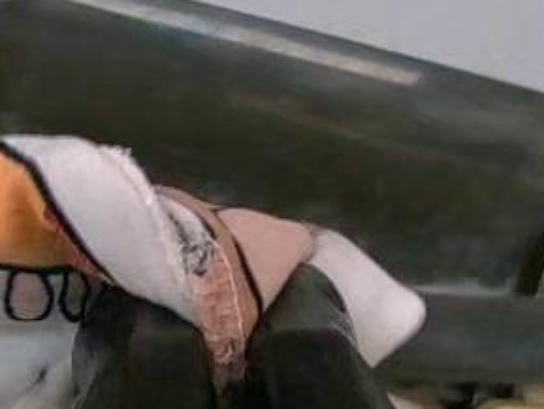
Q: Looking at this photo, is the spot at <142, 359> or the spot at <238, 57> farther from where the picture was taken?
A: The spot at <238, 57>
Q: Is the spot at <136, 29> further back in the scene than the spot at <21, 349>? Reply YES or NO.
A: YES
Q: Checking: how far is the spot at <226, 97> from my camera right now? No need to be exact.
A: Around 15 inches
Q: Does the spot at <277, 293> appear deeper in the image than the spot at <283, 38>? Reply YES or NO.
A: NO
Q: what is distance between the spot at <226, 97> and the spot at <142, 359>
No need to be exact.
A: Around 13 inches
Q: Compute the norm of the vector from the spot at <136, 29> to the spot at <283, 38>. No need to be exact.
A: Around 3 inches
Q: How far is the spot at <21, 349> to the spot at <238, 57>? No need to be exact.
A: Around 12 inches
